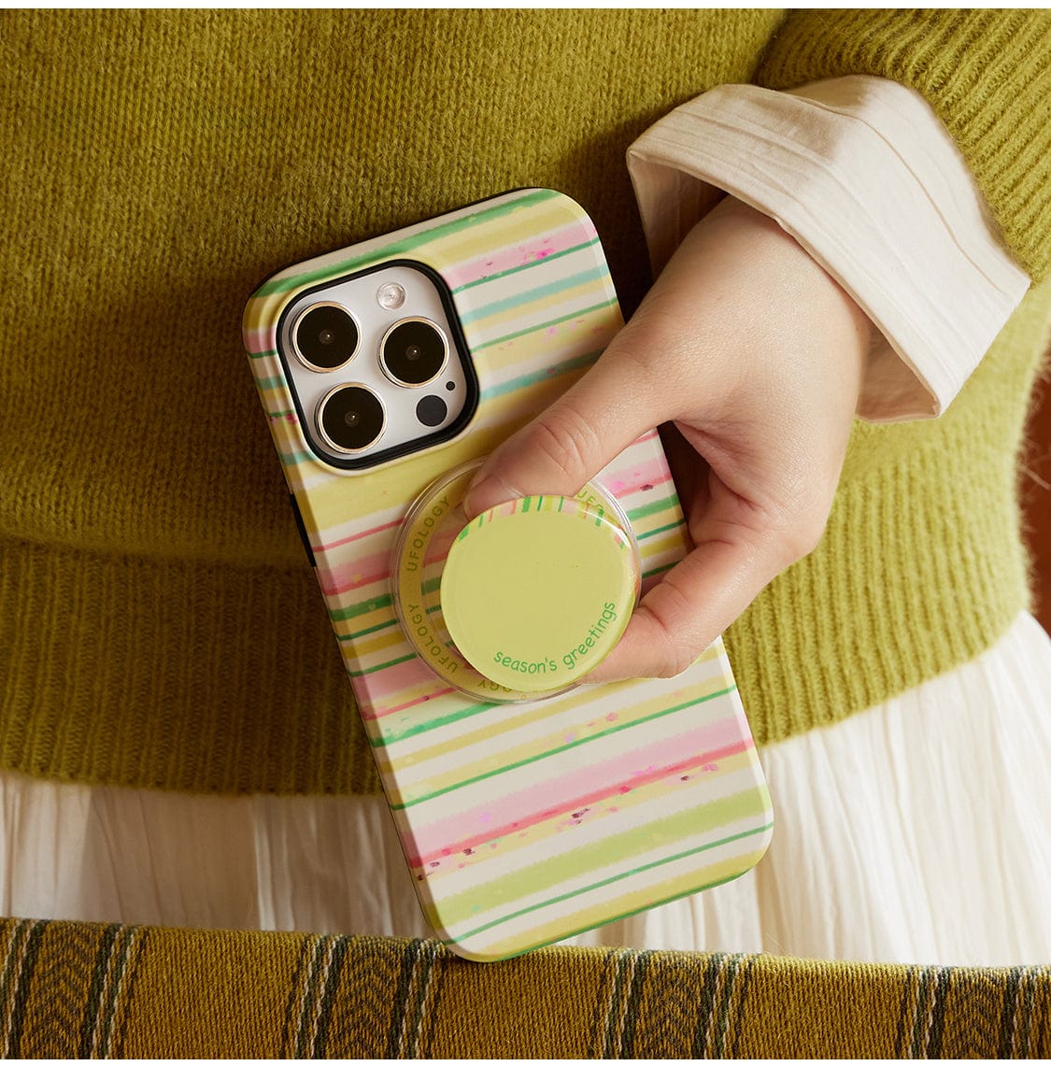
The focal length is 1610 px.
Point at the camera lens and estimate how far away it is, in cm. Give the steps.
Pixel: (414, 352)
Opposite edges: (388, 376), (439, 330)
Apparent span = √((439 − 388)² + (376 − 330)²) = 69 px
Physical span ≈ 1.5 cm
Depth = focal length × physical span / apparent span = 1610 × 1.5 / 69 = 35.0 cm
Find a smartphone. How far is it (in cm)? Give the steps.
Pixel: (435, 722)
Opposite edges: (387, 236), (595, 924)
Apparent span = √((595 − 387)² + (924 − 236)²) = 719 px
Physical span ≈ 15.2 cm
Depth = focal length × physical span / apparent span = 1610 × 15.2 / 719 = 34.0 cm
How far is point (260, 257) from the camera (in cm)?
34.9
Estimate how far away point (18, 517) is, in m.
0.366
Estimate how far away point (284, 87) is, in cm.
34.1
